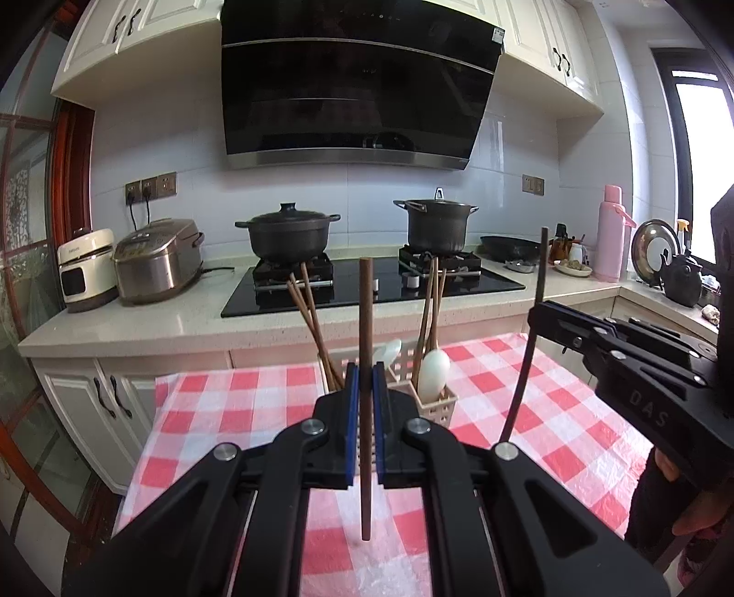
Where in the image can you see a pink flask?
[611, 234]

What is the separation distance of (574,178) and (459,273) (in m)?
1.08

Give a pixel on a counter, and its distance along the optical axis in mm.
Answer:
(183,317), 554 mm

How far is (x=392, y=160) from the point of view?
37.21 inches

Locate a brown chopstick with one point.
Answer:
(365, 321)

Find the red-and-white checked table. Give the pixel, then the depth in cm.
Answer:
(528, 412), 39.7 cm

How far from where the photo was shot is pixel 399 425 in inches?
3.31

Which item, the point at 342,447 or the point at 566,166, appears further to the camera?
the point at 566,166

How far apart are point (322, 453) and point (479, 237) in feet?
4.38

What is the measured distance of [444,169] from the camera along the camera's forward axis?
1093 millimetres

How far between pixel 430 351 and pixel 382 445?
0.925 feet

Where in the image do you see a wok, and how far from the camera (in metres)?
[508, 245], 1.031 metres

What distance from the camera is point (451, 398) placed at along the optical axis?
0.30 meters

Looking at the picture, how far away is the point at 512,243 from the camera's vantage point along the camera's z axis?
106.5 centimetres

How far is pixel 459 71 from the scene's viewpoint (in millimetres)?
684

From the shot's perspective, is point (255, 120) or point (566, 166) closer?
point (255, 120)

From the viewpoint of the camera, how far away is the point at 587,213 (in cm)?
110.4

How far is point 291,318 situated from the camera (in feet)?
1.82

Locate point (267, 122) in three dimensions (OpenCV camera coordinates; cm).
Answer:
(-31.3, -57.1, 73.3)

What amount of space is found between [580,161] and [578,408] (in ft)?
4.57

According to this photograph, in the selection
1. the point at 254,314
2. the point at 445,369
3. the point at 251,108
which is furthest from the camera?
the point at 251,108

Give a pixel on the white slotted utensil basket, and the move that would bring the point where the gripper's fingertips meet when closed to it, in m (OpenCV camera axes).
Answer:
(440, 403), offset (0.083, 0.078, 0.163)

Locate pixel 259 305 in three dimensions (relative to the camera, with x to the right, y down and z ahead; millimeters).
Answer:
(-237, 7, 605)
